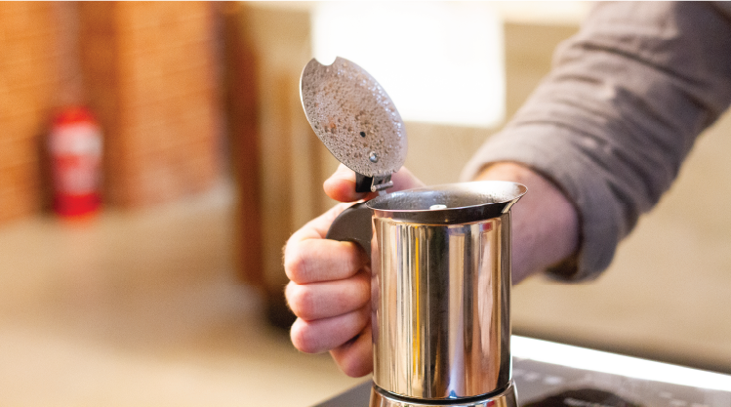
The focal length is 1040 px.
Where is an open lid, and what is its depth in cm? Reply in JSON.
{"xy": [354, 120], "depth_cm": 55.3}
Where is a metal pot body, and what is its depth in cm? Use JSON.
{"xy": [441, 306], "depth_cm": 49.3}
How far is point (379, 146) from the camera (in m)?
0.556
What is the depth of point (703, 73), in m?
0.794
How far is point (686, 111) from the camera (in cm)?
81.0
